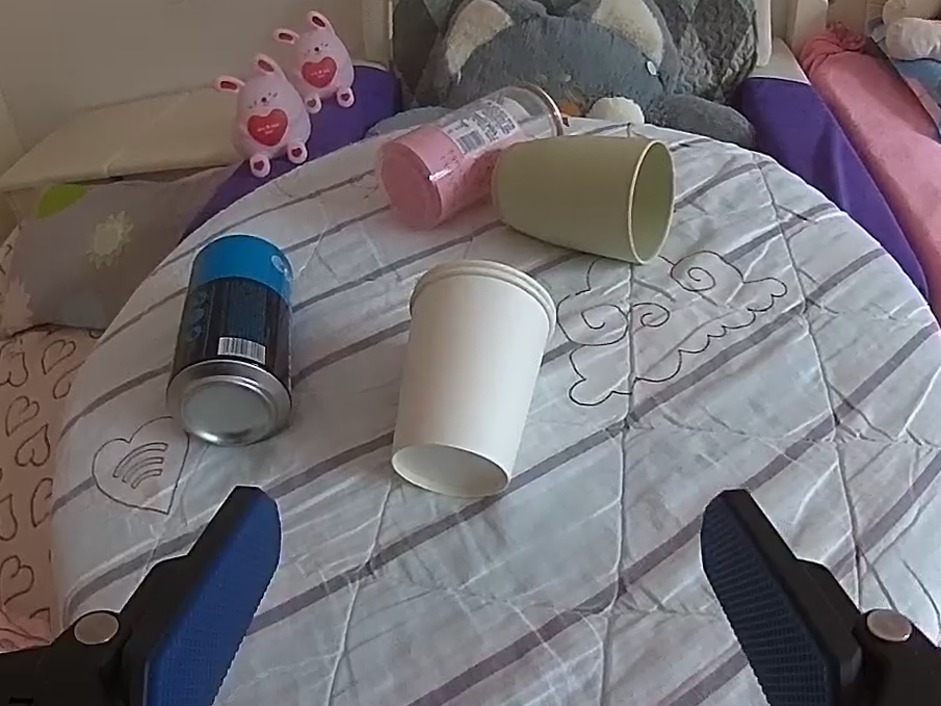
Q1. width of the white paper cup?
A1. 59 millimeters

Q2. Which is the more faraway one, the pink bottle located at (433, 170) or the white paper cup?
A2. The pink bottle

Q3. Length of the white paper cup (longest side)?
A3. 111 millimeters

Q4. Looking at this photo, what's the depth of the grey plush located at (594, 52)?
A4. 950 millimeters

